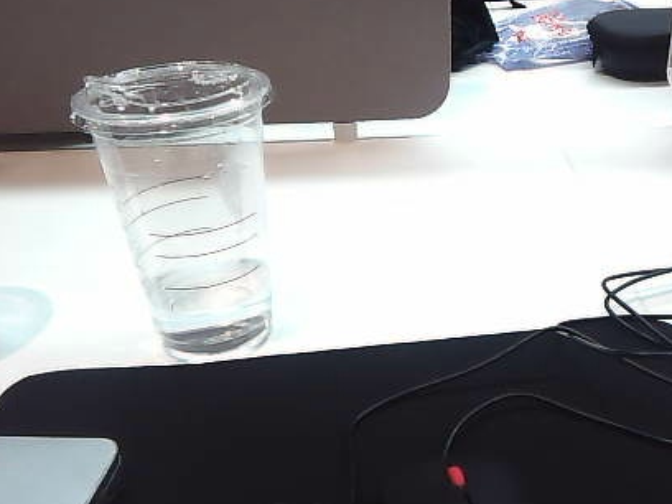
The camera's distance to pixel (501, 18) comes out to 39.2 inches.
The 3D distance between pixel (605, 63) and pixel (224, 121) comes to 25.1 inches.
Between pixel (605, 63) and pixel (46, 325), the nearer to the camera turns out to be pixel (46, 325).
Pixel (634, 76) appears at a camera distance of 32.5 inches.
The range from the camera to pixel (322, 310) is 17.7 inches.
